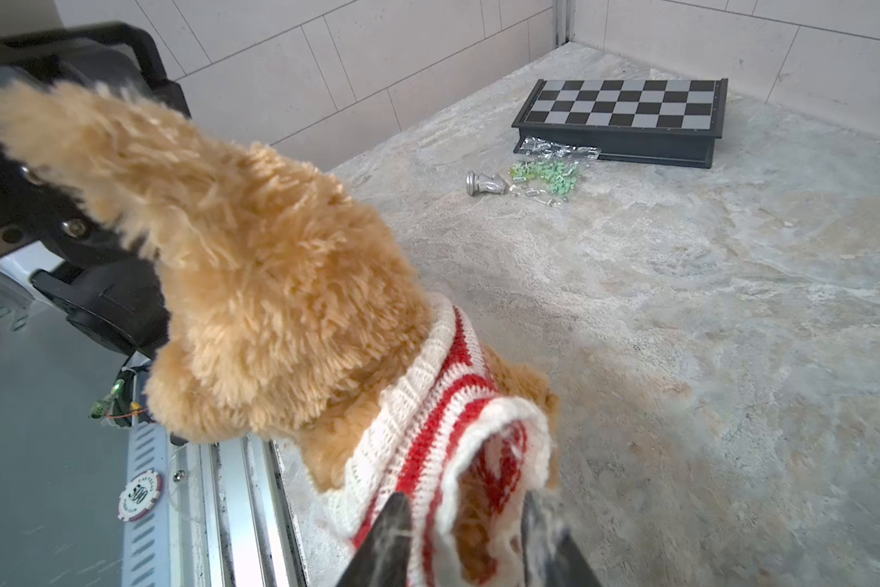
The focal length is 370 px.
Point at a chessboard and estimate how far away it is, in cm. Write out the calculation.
Position in the image: (649, 121)
Edges: (521, 109), (723, 123)
Size in the image = √((723 − 521)² + (123 − 109)²) = 202 px
True size ≈ 24.6 cm
Distance = focal length × true size ÷ size in the image = 370 × 24.6 ÷ 202 = 45.1 cm
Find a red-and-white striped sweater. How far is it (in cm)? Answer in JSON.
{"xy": [447, 422], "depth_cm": 11.1}
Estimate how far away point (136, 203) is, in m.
0.08
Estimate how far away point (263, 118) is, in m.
0.59
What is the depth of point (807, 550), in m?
0.23
